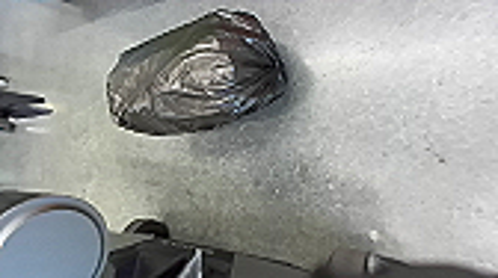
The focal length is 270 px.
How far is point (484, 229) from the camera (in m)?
0.415
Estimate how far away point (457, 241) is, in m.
0.433
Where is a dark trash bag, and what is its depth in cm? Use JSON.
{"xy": [197, 78], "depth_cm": 46.2}
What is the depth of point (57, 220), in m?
0.279
